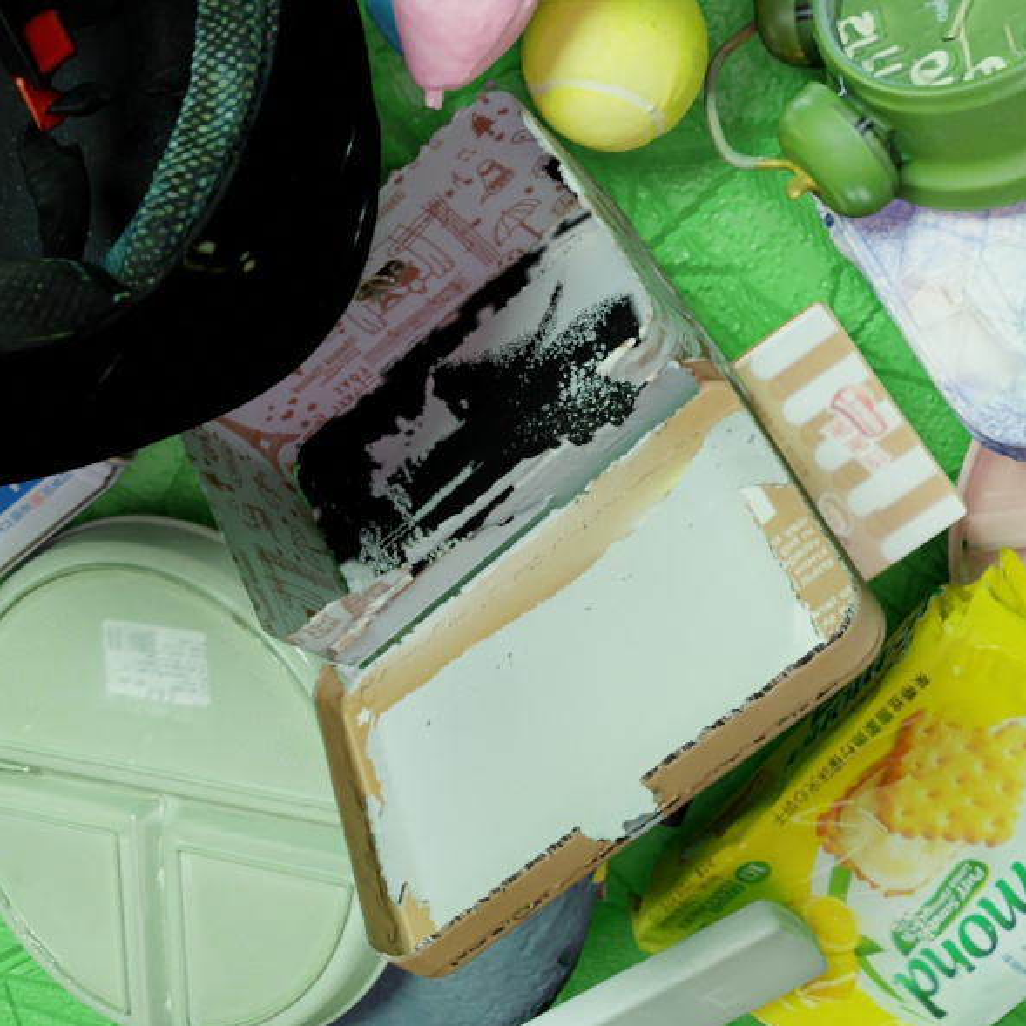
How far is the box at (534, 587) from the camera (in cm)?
53.0
